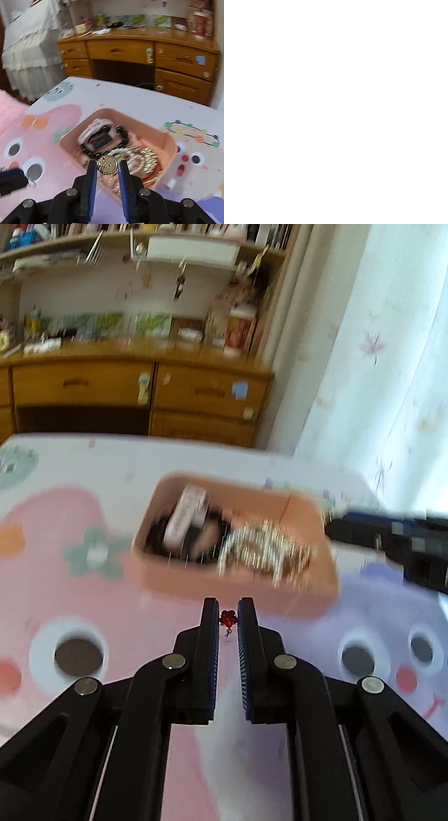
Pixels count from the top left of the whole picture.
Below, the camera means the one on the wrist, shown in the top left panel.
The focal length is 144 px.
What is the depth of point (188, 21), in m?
0.698
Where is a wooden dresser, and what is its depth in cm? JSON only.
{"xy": [177, 59], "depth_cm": 62.3}
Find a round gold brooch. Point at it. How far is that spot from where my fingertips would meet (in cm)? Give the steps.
Where the fingertips would meet: pixel (108, 166), depth: about 12.9 cm
Round gold brooch: pixel (107, 165), depth: about 12.6 cm
Ahead = object depth - fingertip depth = 12.6 - 12.9 = -0.3 cm
Right of the fingertips: about -0.1 cm
Down from the fingertips: about -0.2 cm
Distance = sqrt(ahead^2 + right^2 + down^2) = sqrt((-0.3)^2 + (-0.1)^2 + (-0.2)^2) = 0.4 cm
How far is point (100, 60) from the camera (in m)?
1.039
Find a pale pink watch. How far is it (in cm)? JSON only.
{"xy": [94, 130], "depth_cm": 24.3}
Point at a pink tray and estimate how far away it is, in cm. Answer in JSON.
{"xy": [168, 143], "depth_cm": 22.8}
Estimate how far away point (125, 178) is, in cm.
9.5
